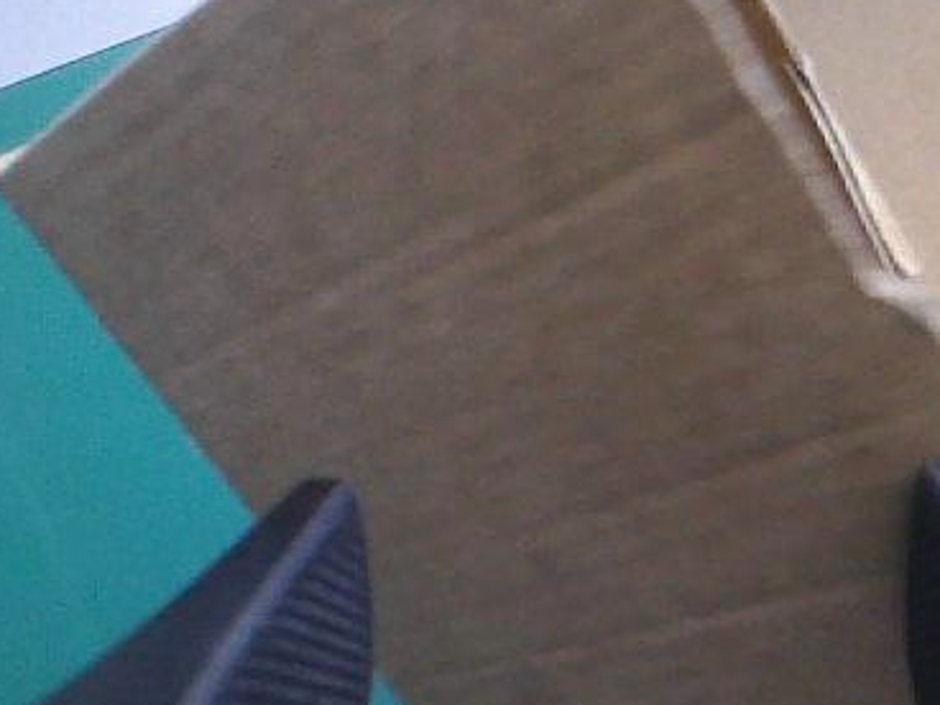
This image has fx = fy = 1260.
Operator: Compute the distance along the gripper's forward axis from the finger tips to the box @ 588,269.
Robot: Approximately 0.012m
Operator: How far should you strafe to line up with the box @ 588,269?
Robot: 0.005m left
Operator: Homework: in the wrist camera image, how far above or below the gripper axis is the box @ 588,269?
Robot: 0.025m up
